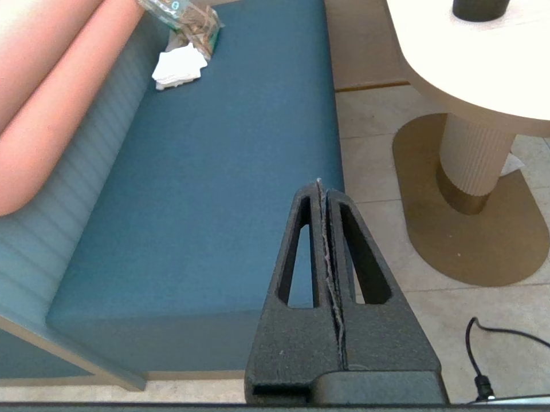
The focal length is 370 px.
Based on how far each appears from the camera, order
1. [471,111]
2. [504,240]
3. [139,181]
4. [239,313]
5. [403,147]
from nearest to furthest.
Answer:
[471,111]
[239,313]
[139,181]
[504,240]
[403,147]

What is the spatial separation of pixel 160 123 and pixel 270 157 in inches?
13.33

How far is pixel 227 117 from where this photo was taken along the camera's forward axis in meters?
0.898

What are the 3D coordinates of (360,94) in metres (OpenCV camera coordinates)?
(0.360, -0.473, 1.575)

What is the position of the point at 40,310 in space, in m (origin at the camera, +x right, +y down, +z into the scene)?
(-0.426, 0.190, 0.682)

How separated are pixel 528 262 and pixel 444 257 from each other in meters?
0.208

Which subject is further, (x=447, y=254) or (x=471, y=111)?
(x=447, y=254)

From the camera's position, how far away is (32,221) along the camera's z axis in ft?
2.212

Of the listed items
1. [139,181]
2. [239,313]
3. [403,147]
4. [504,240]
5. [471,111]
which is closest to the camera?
[471,111]

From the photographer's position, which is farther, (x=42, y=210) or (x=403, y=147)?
(x=403, y=147)

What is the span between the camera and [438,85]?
370 millimetres

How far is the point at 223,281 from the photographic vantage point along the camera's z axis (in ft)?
1.999

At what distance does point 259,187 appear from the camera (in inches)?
28.73

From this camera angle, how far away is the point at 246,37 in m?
1.150

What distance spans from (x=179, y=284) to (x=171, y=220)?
5.74 inches

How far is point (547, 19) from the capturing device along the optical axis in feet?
1.331

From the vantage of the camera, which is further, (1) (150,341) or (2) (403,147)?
(2) (403,147)

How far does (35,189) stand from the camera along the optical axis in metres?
0.653

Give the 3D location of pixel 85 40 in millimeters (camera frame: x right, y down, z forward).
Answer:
(-399, -349, 798)

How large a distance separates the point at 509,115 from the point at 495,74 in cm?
5.9

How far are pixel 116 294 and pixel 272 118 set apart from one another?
495 mm

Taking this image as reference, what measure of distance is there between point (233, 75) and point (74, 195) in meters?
0.511

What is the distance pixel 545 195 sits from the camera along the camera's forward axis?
108.8cm
